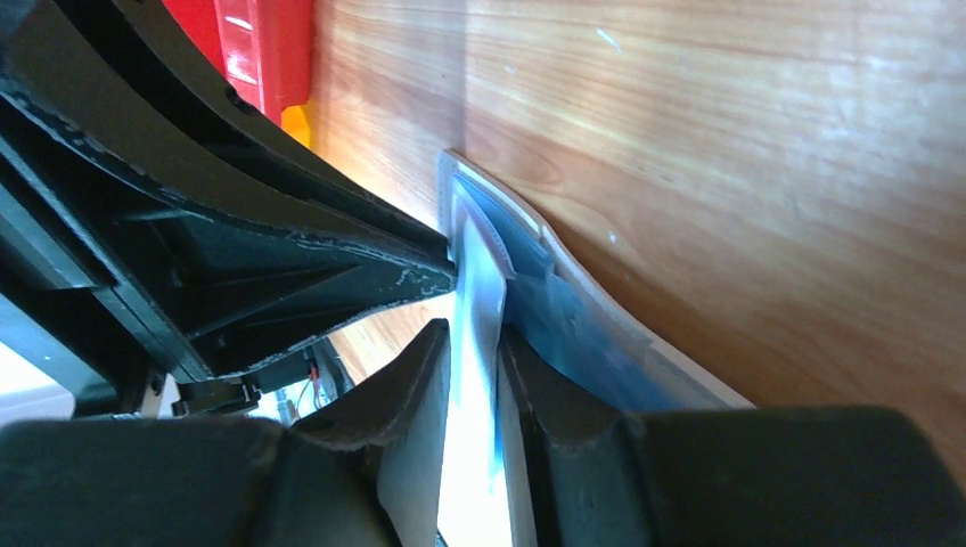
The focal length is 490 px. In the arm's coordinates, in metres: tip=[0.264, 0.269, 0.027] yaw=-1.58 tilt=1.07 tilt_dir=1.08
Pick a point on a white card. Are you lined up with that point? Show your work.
White card: at (479, 275)
Going straight down, the gripper lands at: (479, 323)
Offset right in the picture ≈ 0.000 m
Offset up in the picture ≈ 0.017 m
Picture right, in the arm's axes = (cos(yaw), sin(yaw)) = (cos(-1.58), sin(-1.58)) = (-0.009, -1.000)
Picture up, in the arm's axes = (-sin(yaw), cos(yaw)) = (1.000, -0.009)
Move = offset right × picture right + offset up × picture up = 0.000 × (-0.009, -1.000) + 0.017 × (1.000, -0.009) = (0.017, 0.000) m
New position = tip + move = (0.264, 0.269) + (0.017, 0.000) = (0.281, 0.269) m
Length of the move = √(0.017² + 0.000²) = 0.017 m
Lined up (within 0.02 m)? 0.017 < 0.02, so yes
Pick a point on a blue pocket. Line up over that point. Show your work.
Blue pocket: at (594, 354)
Going straight down, the gripper lands at: (479, 323)
Offset right in the picture ≈ 0.042 m
Offset up in the picture ≈ 0.011 m (measured parallel to the ground, though from here the point appears below the landing spot)
Picture right, in the arm's axes = (cos(yaw), sin(yaw)) = (cos(-1.58), sin(-1.58)) = (-0.009, -1.000)
Picture up, in the arm's axes = (-sin(yaw), cos(yaw)) = (1.000, -0.009)
Move = offset right × picture right + offset up × picture up = 0.042 × (-0.009, -1.000) + 0.011 × (1.000, -0.009) = (0.011, -0.042) m
New position = tip + move = (0.264, 0.269) + (0.011, -0.042) = (0.275, 0.227) m
Length of the move = √(0.011² + (-0.042)²) = 0.043 m
Lined up before the move (within 0.02 m)? 0.043 ≥ 0.02, so no
